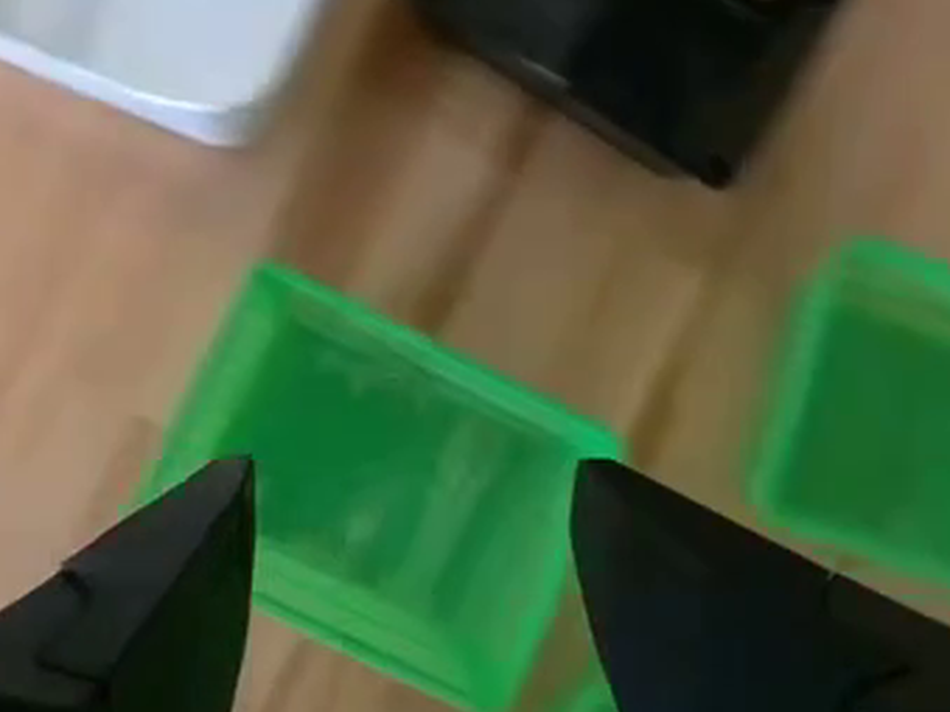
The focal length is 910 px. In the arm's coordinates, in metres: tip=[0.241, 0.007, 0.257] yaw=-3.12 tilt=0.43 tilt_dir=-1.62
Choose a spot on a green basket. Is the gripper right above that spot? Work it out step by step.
Green basket: pixel (413, 452)
Where the gripper would land: (355, 442)
Offset right in the picture ≈ 0.024 m
Offset up in the picture ≈ -0.005 m
Picture right, in the arm's axes = (cos(yaw), sin(yaw)) = (cos(-3.12), sin(-3.12)) = (-1.000, -0.022)
Picture up, in the arm's axes = (-sin(yaw), cos(yaw)) = (0.022, -1.000)
Move = offset right × picture right + offset up × picture up = 0.024 × (-1.000, -0.022) + (-0.005) × (0.022, -1.000) = (-0.024, 0.004) m
New position = tip + move = (0.241, 0.007) + (-0.024, 0.004) = (0.217, 0.011) m
Distance to move = √((-0.024)² + 0.004²) = 0.024 m
Lined up (within 0.02 m)? 0.024 ≥ 0.02, so no
